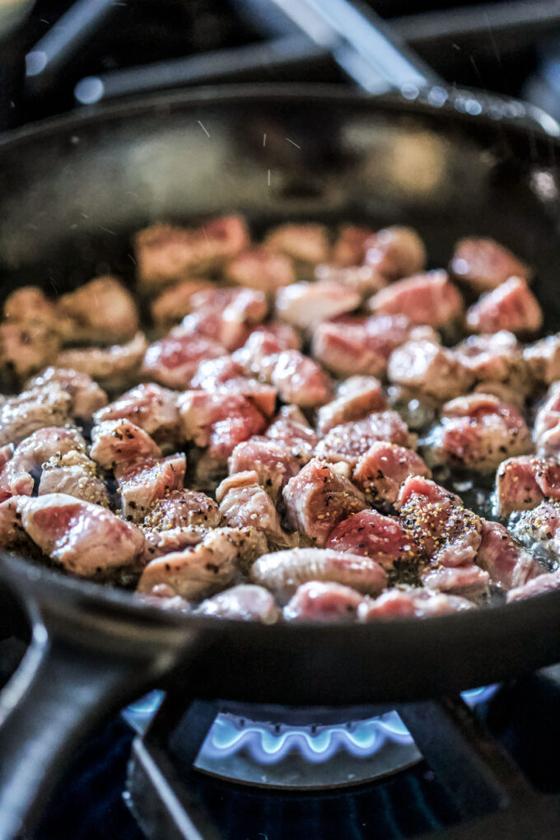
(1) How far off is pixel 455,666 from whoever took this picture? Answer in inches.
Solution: Seen from the camera, pixel 455,666 lies at a depth of 15.8 inches.
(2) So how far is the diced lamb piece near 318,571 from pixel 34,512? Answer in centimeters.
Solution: From the diced lamb piece near 318,571 to pixel 34,512 it is 10.8 centimeters.
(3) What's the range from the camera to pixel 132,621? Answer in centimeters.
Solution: The camera is separated from pixel 132,621 by 37.6 centimeters.
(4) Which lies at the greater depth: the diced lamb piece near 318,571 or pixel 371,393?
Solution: Of the pair the diced lamb piece near 318,571 and pixel 371,393, the one farther out is pixel 371,393.
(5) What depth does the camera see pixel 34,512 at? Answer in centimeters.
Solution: The camera sees pixel 34,512 at a depth of 45.1 centimeters.
